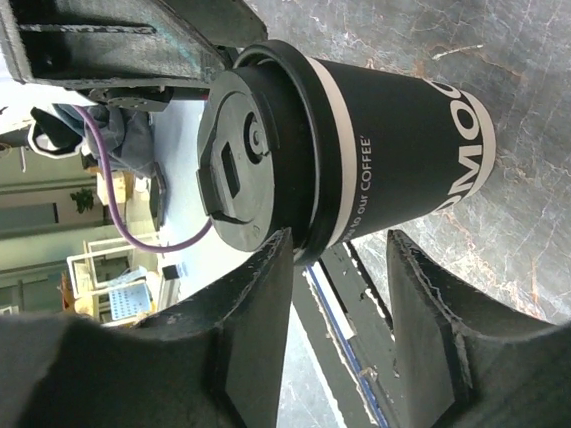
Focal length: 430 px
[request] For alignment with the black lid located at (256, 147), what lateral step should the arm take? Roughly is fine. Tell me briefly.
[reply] 3 cm to the left or so.
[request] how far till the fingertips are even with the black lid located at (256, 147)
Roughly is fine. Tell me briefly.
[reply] Estimated 3 cm.
